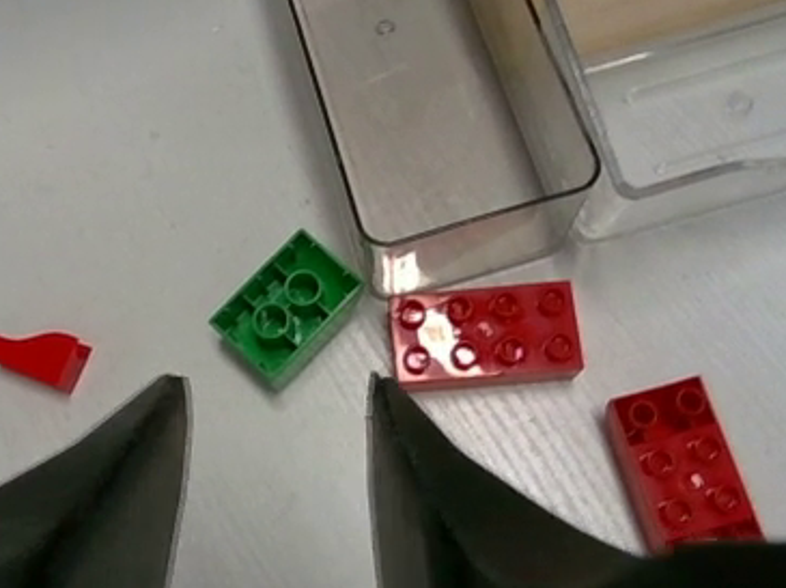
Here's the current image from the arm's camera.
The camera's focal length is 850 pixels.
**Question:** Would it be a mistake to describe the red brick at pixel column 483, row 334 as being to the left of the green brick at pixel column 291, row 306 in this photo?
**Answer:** yes

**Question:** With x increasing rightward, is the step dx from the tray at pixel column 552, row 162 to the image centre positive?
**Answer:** no

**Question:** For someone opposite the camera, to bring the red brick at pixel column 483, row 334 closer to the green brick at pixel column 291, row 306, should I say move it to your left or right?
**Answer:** right

